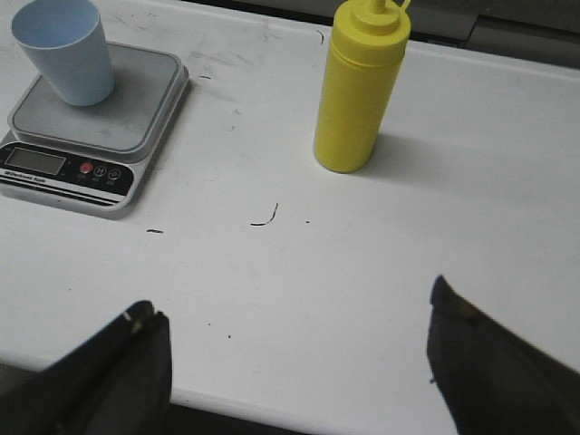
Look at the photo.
### What's the fingertip-to-target distance if the target is the scale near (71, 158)?
About 39.5 cm

